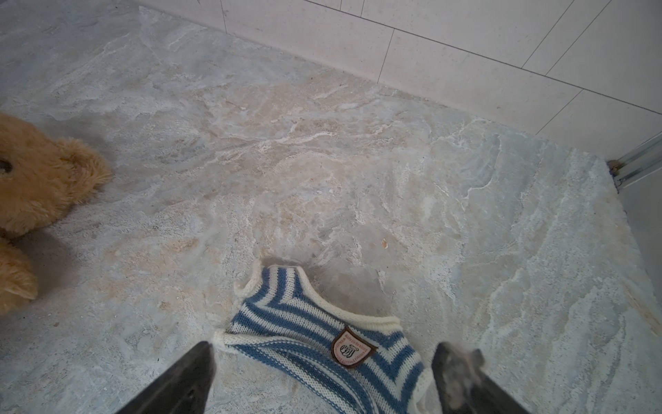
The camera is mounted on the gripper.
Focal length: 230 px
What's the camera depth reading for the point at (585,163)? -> 39.3 cm
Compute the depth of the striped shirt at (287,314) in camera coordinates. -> 22.0 cm
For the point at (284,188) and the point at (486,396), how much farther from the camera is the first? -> 23.9 cm
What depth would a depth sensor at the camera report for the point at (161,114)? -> 34.0 cm
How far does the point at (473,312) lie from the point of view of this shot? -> 25.5 cm
